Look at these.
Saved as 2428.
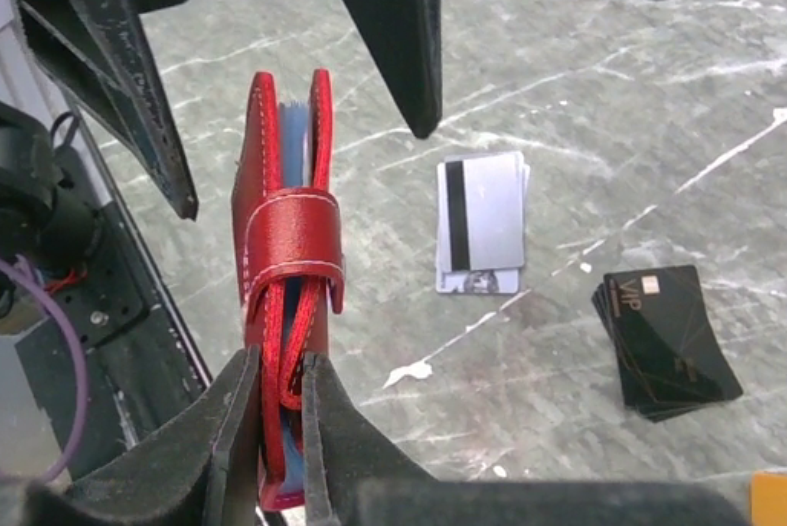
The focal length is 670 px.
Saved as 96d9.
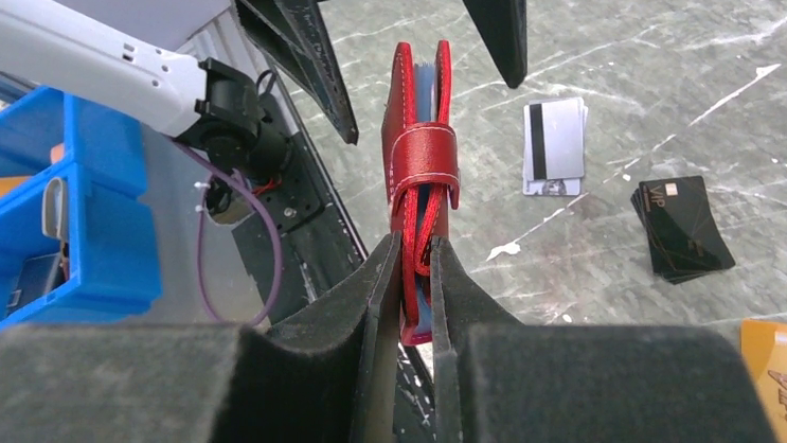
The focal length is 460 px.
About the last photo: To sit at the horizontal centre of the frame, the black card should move left.
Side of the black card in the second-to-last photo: right.
